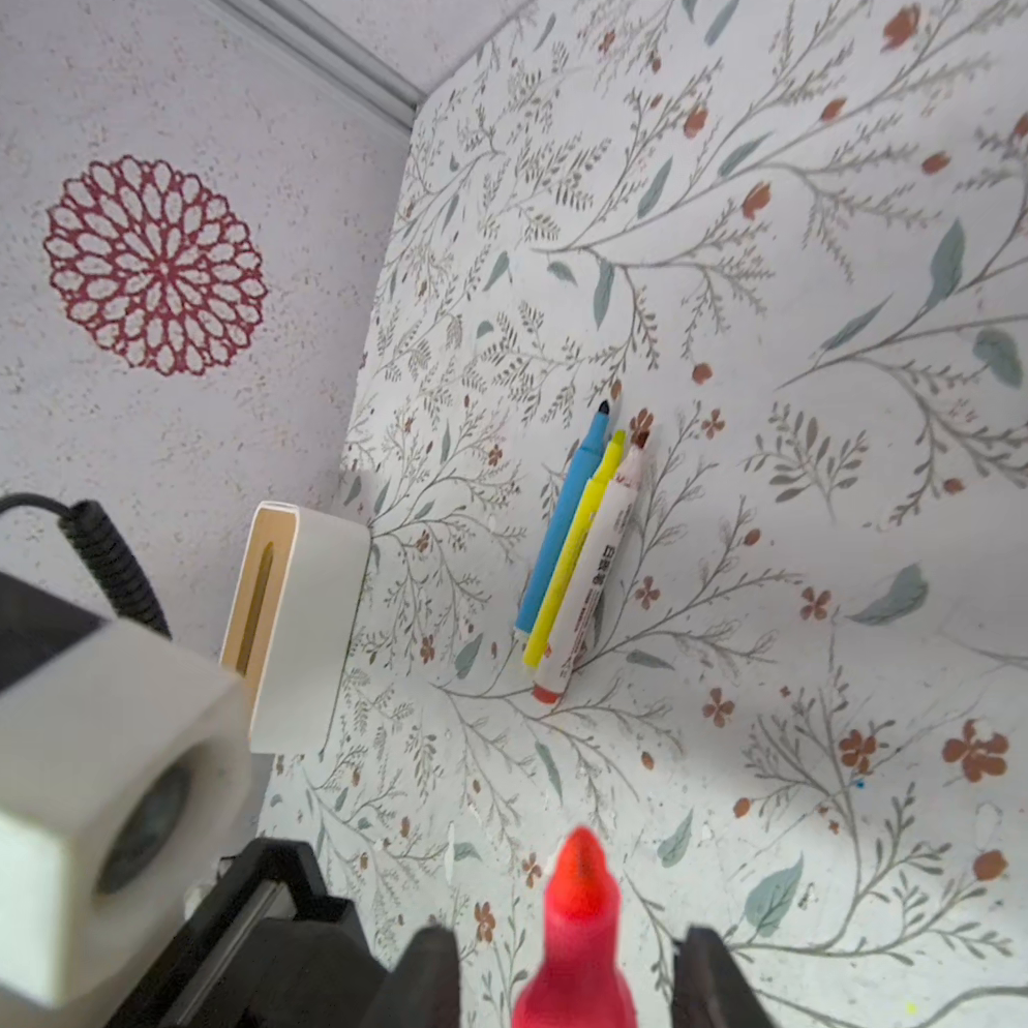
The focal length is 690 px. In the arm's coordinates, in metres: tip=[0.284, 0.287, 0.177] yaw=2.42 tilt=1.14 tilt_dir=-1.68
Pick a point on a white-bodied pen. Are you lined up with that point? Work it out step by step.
White-bodied pen: at (603, 553)
Spot straight below the gripper: (1016, 909)
Offset right in the picture ≈ -0.141 m
Offset up in the picture ≈ 0.139 m
Picture right, in the arm's axes = (cos(yaw), sin(yaw)) = (cos(2.42), sin(2.42)) = (-0.751, 0.661)
Picture up, in the arm's axes = (-sin(yaw), cos(yaw)) = (-0.661, -0.751)
Move = offset right × picture right + offset up × picture up = -0.141 × (-0.751, 0.661) + 0.139 × (-0.661, -0.751) = (0.014, -0.198) m
Target = tip + move = (0.284, 0.287) + (0.014, -0.198) = (0.298, 0.089) m
Length of the move = √(0.014² + (-0.198)²) = 0.198 m
Lined up (within 0.02 m)? 0.198 ≥ 0.02, so no
